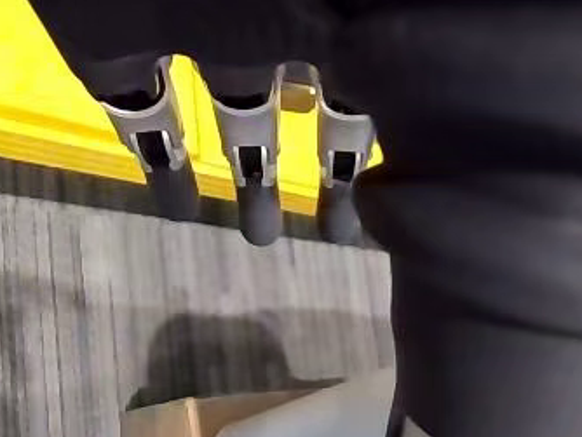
From the lens, the point at column 225, row 86 is about 12.6 cm away.
Of the point at column 250, row 107 and the point at column 187, row 199, the one with the larger depth is the point at column 187, row 199.
The camera sees the point at column 206, row 352 at a depth of 67.9 cm.
Of the point at column 128, row 176 and the point at column 490, row 288, the more distant from the viewpoint is the point at column 128, row 176.
The point at column 412, row 221 lies at roughly 6.2 cm from the camera.
The Euclidean distance from the point at column 412, row 221 to the point at column 225, row 86 measures 7.6 cm.
